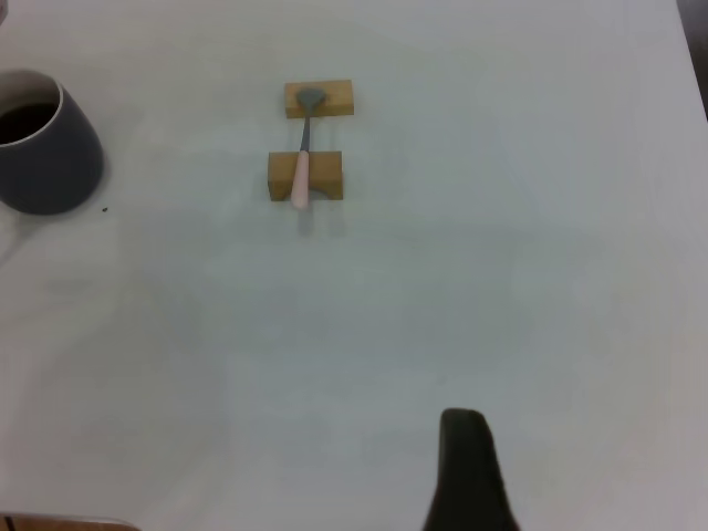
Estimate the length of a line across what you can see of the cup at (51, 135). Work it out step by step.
True span ≈ 9.9 cm
Edge pixels: (51, 77), (51, 214)
Span in the image = 214 - 77 = 137 px
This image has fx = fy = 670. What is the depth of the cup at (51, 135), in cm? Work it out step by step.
Depth = focal length × true span / span in the image = 670 × 9.9 / 137 = 48.4 cm
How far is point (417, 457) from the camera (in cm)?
42.3
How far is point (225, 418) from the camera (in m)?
0.44
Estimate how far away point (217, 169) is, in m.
0.53
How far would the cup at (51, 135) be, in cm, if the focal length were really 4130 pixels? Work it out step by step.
Depth = focal length × true span / span in the image = 4130 × 9.9 / 137 = 298.4 cm
